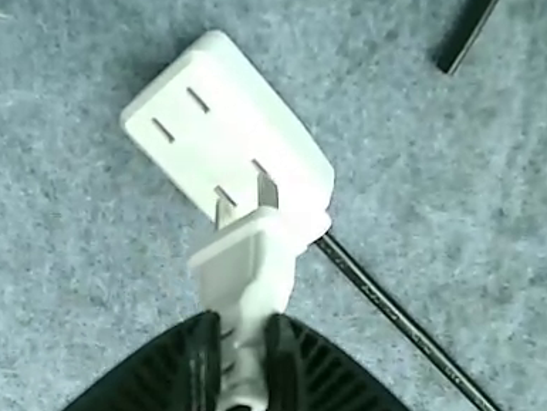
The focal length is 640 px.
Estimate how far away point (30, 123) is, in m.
0.172
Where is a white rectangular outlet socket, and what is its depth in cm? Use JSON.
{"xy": [210, 120], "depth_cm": 14.4}
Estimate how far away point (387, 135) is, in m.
0.161
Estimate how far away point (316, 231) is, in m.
0.160
